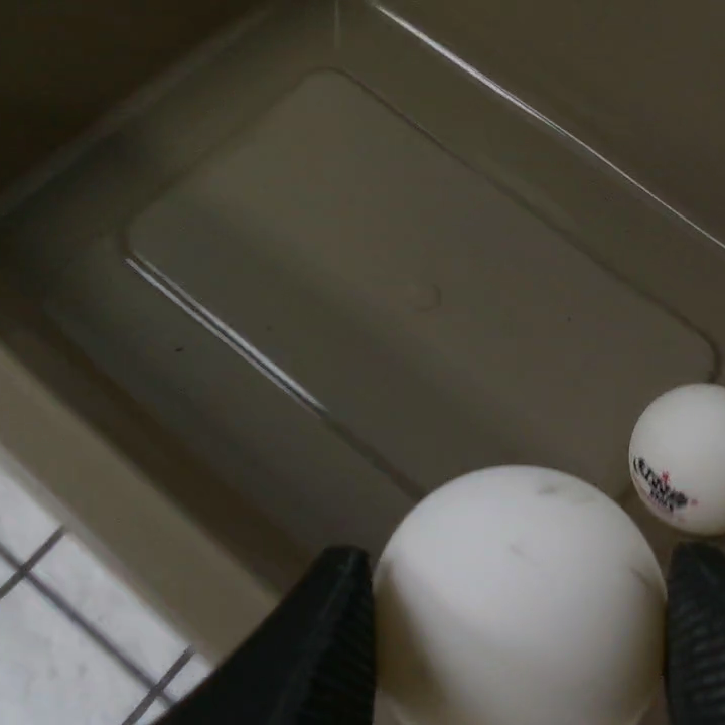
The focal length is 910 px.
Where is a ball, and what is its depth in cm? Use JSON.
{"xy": [520, 585], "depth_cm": 10.5}
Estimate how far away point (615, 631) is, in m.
0.107
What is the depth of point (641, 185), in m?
0.318
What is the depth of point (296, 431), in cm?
26.4
